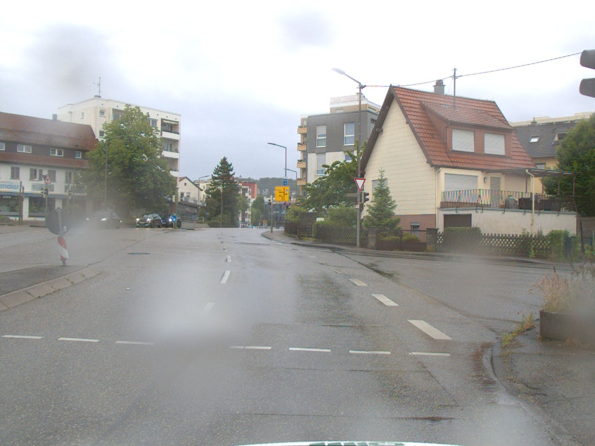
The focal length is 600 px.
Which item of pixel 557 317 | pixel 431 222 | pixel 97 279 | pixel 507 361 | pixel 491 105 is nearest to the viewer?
pixel 507 361

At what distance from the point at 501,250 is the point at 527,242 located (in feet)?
5.72

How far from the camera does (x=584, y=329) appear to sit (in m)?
6.79

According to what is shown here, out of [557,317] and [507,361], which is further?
[557,317]

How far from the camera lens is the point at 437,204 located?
32.5 meters

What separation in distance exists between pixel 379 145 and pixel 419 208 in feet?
18.6

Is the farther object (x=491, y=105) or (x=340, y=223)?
(x=491, y=105)

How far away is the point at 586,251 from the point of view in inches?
306

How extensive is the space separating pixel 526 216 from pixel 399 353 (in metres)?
26.5

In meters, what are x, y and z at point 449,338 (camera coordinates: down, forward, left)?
(1.48, 8.02, -2.06)

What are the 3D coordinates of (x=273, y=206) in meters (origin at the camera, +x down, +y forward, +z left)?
(-1.34, 51.52, 2.05)

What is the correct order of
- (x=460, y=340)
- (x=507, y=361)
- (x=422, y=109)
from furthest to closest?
(x=422, y=109) → (x=460, y=340) → (x=507, y=361)

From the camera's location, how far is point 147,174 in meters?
73.0

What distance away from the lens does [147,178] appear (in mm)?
72378

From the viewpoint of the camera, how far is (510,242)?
85.3ft

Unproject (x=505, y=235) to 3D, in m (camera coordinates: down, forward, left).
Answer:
(0.60, 30.41, -10.70)

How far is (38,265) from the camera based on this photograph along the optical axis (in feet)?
47.0

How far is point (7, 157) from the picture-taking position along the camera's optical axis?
2840 inches

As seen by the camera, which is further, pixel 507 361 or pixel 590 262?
pixel 590 262

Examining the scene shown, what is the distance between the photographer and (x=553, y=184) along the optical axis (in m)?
40.6

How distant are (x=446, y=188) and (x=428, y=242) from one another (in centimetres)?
506

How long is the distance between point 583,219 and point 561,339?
37.3 metres

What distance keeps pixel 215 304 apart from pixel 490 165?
2705cm
